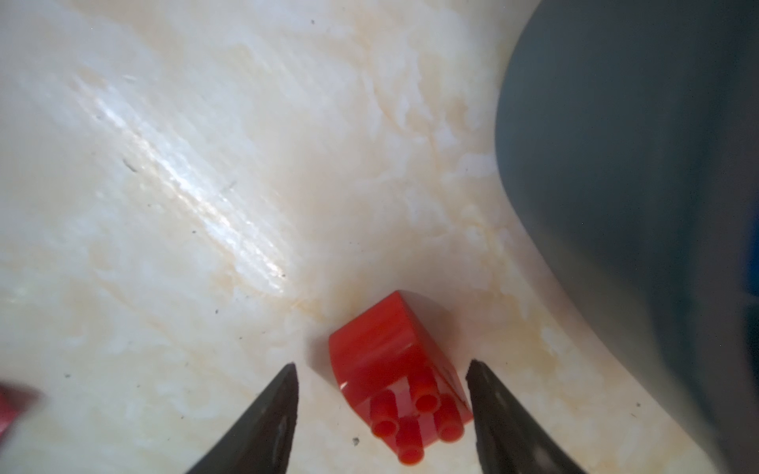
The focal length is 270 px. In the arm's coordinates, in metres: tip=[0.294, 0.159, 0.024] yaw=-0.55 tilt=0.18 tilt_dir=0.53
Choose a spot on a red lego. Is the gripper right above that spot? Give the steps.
Red lego: at (393, 371)
Where the gripper would land: (380, 378)
Error right in the picture: about 0.004 m
Error up in the picture: about 0.007 m
Picture right, in the arm's axes = (cos(yaw), sin(yaw)) = (cos(-0.55), sin(-0.55)) = (0.853, -0.523)
Picture up, in the arm's axes = (-sin(yaw), cos(yaw)) = (0.523, 0.853)
Move = error right * picture right + error up * picture up = 0.004 * (0.853, -0.523) + 0.007 * (0.523, 0.853) = (0.007, 0.004) m
New position = tip + move = (0.294, 0.159) + (0.007, 0.004) = (0.301, 0.163) m
Length of the move = sqrt(0.007^2 + 0.004^2) = 0.008 m
Lined up (within 0.02 m)? 0.008 < 0.02, so yes
